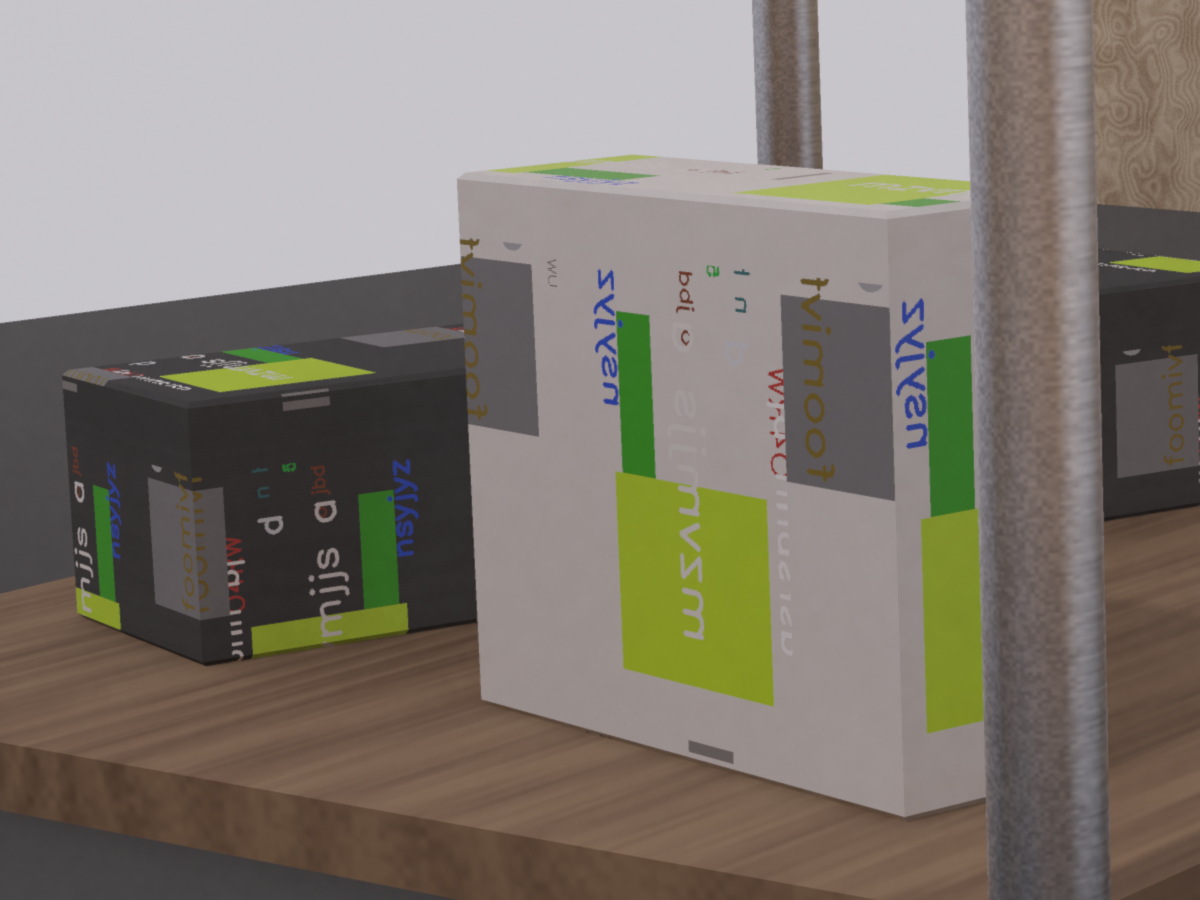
Input: What's the distance from my viewpoint to the surface at x=1037, y=311?
Output: 38.7 centimetres
Input: Could you estimate how far the box seen at x=731, y=467 is from the camera?
Output: 46.5 centimetres
Input: I'd like the distance from the camera to the surface at x=1103, y=590.
Output: 39.6 centimetres
Input: Which is farther away in this picture, the surface at x=276, y=334 or the surface at x=343, y=558?
Output: the surface at x=276, y=334
Input: what's the real distance the surface at x=343, y=558 to the box seen at x=731, y=467
Output: 10.4 centimetres
